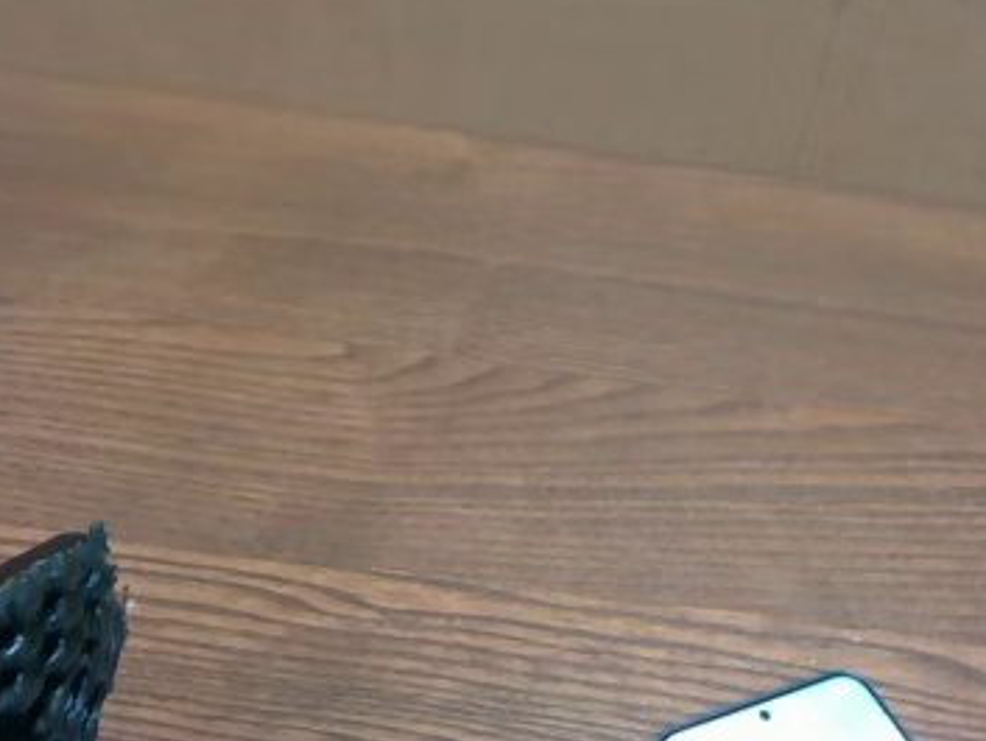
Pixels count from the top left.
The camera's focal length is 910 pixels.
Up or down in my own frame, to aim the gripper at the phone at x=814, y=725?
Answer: down
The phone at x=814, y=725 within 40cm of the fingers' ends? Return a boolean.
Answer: true
